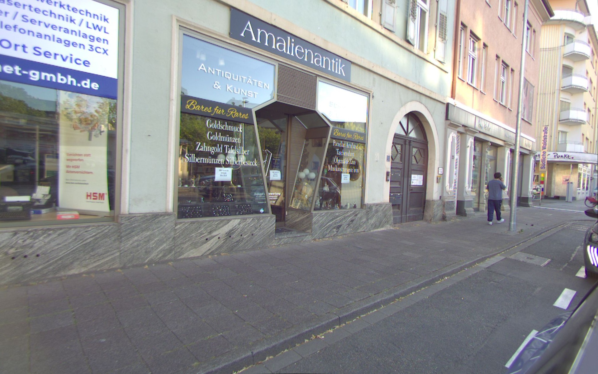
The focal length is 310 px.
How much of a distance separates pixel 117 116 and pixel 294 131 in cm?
375

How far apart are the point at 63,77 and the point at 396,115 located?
23.7 feet

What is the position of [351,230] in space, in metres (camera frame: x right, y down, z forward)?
(1.30, 1.03, 7.13)

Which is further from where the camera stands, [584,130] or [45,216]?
[584,130]

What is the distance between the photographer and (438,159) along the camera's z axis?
398 inches

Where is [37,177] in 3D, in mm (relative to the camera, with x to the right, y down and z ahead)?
(-4010, -87, 4818)

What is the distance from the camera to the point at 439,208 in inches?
398

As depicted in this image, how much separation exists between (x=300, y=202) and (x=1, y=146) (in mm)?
13287

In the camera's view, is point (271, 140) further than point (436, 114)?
Yes

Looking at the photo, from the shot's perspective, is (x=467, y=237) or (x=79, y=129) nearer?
(x=79, y=129)

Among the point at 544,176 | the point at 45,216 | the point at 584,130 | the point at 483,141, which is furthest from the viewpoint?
the point at 584,130

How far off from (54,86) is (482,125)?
1352 centimetres

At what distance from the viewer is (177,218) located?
4.47m

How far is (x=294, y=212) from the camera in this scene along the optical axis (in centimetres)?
680

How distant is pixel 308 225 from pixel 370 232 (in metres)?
1.76

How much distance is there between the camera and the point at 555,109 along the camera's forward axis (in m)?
30.4

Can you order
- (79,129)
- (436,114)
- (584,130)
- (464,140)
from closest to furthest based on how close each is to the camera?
(79,129), (436,114), (464,140), (584,130)

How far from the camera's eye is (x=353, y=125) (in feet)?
25.9

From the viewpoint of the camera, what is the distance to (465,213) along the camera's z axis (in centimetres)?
1150

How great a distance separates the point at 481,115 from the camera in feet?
40.0

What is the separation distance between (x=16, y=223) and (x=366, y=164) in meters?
6.40

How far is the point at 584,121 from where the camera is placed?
30673mm

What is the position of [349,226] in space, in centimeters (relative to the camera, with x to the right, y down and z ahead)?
(126, 94, 707)
